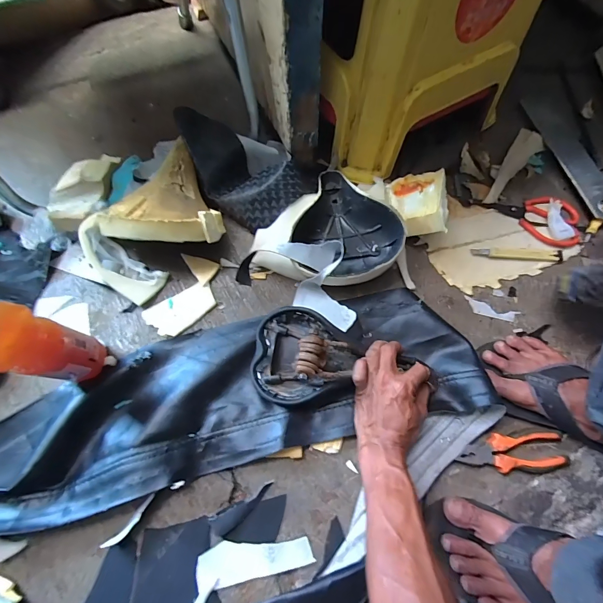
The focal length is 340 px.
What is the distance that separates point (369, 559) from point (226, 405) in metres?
0.26

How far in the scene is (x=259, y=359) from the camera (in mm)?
500

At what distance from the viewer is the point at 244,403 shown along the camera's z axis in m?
0.49

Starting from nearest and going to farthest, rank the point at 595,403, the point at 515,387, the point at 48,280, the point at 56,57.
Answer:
1. the point at 595,403
2. the point at 515,387
3. the point at 48,280
4. the point at 56,57

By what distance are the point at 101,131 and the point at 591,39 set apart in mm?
1053

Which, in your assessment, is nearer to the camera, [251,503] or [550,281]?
[251,503]

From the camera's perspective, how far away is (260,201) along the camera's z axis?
0.56 meters

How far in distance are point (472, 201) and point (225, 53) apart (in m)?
0.60

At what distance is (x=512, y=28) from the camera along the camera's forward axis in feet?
1.65

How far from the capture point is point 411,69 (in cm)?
47.3

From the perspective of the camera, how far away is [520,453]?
0.48 meters

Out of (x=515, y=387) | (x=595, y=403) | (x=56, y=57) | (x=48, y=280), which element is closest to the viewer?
(x=595, y=403)

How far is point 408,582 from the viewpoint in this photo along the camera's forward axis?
0.935 ft

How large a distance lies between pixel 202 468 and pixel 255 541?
112 millimetres

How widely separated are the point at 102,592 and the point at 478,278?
27.22 inches

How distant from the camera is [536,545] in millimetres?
391

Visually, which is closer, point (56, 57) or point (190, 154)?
point (190, 154)

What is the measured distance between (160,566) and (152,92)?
2.684ft

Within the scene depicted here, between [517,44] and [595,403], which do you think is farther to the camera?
[517,44]

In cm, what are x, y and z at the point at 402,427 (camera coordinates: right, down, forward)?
(12.5, 15.6, 42.0)

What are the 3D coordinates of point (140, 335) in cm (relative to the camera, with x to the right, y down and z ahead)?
(-24.9, 5.3, 52.0)

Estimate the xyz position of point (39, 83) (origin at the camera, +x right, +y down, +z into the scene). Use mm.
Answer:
(-538, -447, 692)

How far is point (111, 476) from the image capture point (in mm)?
429
